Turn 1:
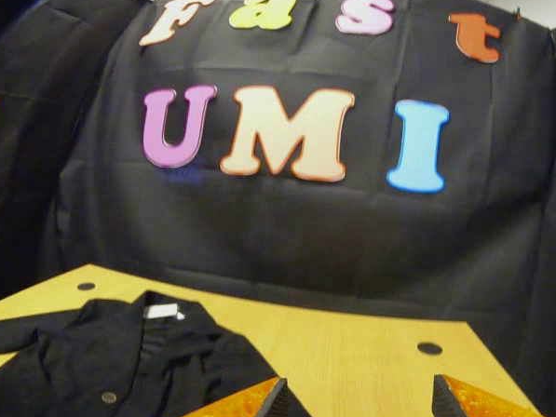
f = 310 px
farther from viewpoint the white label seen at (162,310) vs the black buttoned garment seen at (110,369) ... white label
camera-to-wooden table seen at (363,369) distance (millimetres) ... 396
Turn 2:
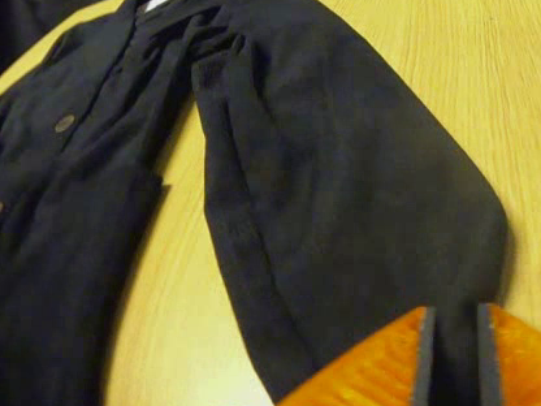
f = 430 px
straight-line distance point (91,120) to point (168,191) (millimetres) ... 148
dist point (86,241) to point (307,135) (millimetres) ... 153
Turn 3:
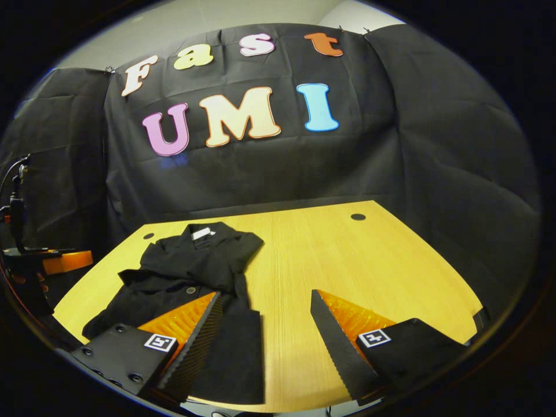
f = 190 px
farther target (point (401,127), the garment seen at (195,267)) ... point (401,127)
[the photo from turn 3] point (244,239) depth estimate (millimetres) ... 515
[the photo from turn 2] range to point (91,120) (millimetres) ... 353
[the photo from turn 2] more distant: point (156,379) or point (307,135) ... point (307,135)
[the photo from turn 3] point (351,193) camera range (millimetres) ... 944
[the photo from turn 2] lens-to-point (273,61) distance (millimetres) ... 295
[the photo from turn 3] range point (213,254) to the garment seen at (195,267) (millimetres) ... 65
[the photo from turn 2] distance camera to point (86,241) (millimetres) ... 244
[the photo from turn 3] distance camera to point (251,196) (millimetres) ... 955
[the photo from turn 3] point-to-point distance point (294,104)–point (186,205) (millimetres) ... 813
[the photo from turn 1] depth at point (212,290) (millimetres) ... 951
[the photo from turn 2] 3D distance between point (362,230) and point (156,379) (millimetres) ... 131
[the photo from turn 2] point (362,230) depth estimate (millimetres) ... 185
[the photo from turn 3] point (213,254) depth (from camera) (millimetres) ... 391
